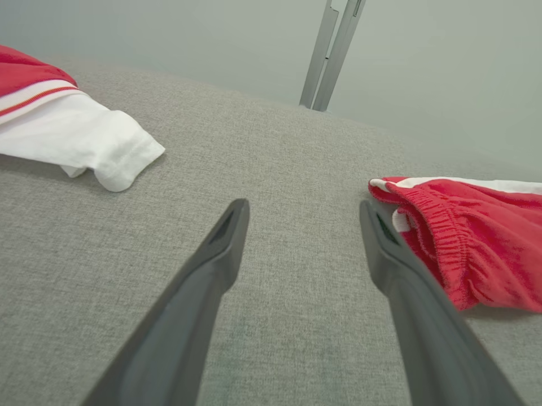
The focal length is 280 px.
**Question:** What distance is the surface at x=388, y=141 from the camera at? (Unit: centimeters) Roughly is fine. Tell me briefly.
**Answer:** Seen from the camera, the surface at x=388, y=141 lies at a depth of 35 centimeters.

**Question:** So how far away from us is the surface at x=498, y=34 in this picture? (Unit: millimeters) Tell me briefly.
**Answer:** The distance from the camera to the surface at x=498, y=34 is 568 millimeters.

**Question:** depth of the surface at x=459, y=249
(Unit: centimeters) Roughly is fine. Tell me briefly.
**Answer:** The surface at x=459, y=249 lies at roughly 17 centimeters from the camera.

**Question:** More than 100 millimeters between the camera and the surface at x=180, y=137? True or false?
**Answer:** true

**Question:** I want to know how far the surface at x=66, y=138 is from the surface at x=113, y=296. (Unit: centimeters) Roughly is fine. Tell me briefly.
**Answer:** The distance of the surface at x=66, y=138 from the surface at x=113, y=296 is about 11 centimeters.

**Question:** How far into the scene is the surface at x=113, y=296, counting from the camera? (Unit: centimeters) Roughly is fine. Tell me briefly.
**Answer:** In this image, the depth of the surface at x=113, y=296 is roughly 15 centimeters.

